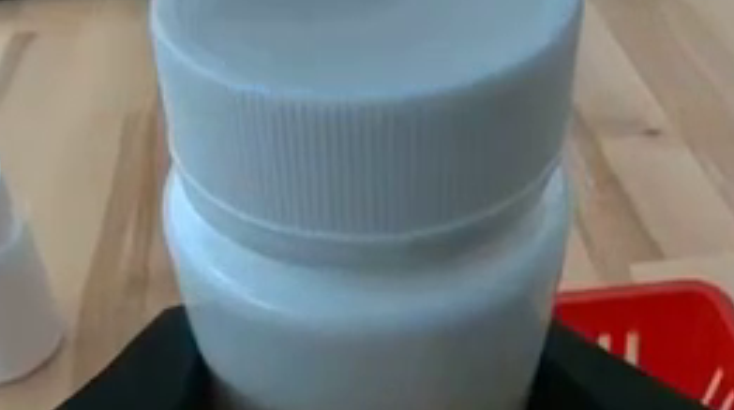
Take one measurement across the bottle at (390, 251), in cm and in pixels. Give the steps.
Real span ≈ 3.3 cm
Opposite edges: (170, 251), (563, 251)
Apparent span = 563 - 170 = 393 px
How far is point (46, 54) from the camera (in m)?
0.48
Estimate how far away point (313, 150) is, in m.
0.06
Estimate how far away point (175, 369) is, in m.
0.09
